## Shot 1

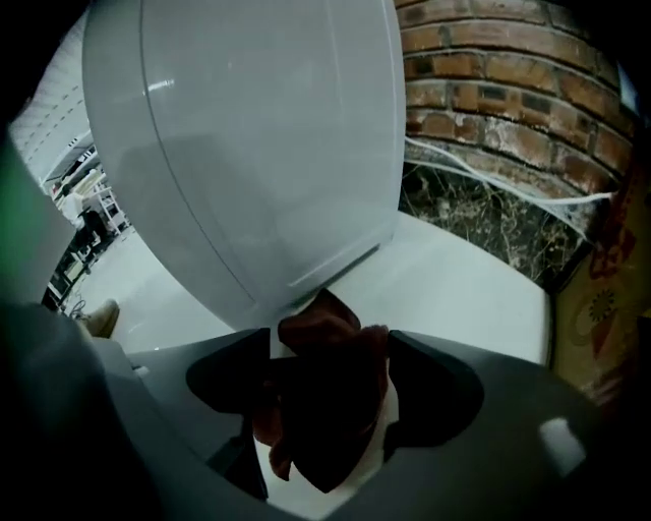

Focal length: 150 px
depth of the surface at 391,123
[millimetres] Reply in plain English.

The camera is 133 millimeters from the surface at 391,123.

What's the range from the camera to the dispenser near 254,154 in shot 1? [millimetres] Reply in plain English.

Close to 82 millimeters.

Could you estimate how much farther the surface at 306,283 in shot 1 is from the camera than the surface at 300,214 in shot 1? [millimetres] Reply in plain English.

It's 45 millimeters farther away.

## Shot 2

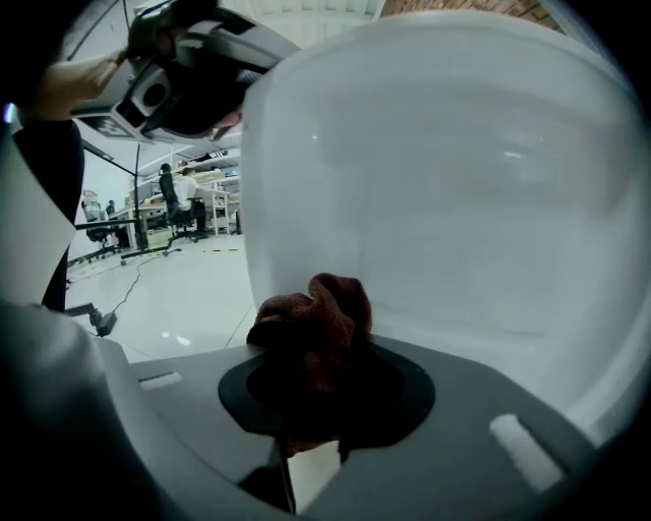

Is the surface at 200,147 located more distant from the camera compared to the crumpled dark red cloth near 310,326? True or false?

true

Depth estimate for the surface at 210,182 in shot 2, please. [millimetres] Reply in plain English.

2214 millimeters, roughly.

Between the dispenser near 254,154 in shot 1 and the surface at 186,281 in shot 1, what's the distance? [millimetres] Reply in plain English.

Best guess: 102 millimeters.

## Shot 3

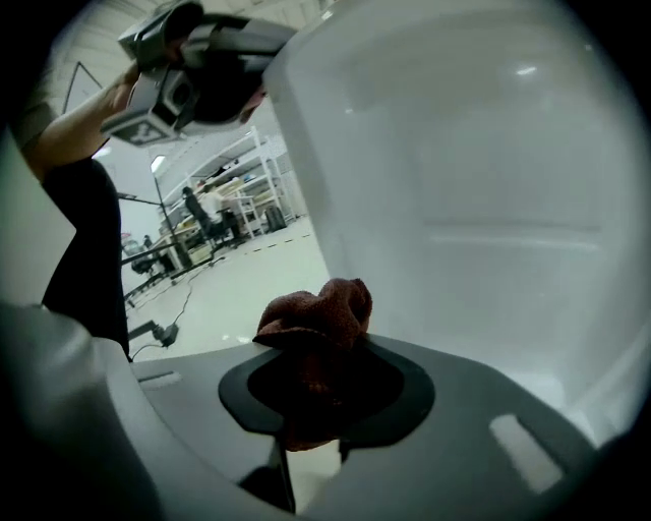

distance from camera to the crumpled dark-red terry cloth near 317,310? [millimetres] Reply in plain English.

About 84 millimeters from the camera.

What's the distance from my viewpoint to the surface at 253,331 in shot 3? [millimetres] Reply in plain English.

I'd estimate 396 millimeters.

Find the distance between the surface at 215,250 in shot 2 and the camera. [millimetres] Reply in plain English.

Roughly 1287 millimeters.

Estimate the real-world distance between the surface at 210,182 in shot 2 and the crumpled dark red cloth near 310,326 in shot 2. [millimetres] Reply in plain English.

Close to 3306 millimeters.

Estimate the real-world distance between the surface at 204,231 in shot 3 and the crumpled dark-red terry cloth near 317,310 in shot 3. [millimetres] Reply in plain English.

I'd say 2612 millimeters.

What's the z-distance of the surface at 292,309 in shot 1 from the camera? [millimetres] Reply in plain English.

Looks like 177 millimeters.

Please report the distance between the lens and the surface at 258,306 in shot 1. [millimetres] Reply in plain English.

Roughly 143 millimeters from the viewpoint.

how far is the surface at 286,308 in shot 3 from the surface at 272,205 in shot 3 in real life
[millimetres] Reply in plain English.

Approximately 2975 millimeters.

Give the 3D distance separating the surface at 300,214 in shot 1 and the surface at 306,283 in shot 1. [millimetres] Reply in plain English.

That's roughly 80 millimeters.

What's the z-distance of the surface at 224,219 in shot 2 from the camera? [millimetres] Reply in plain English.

I'd say 2456 millimeters.

